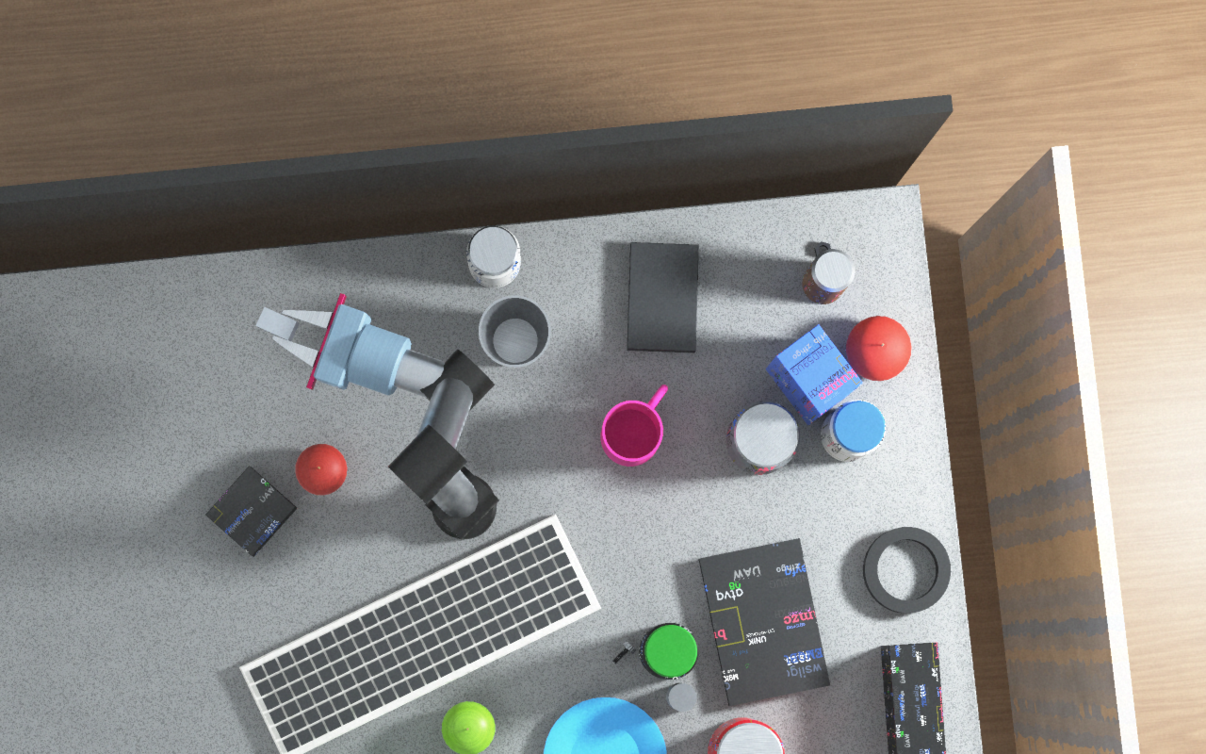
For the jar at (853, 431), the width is 0.2 ft.
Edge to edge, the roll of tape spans 0.4 ft.
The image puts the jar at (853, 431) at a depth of 11.6 ft.
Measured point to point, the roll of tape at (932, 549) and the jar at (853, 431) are 0.7 ft apart.
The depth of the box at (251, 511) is 11.8 ft.
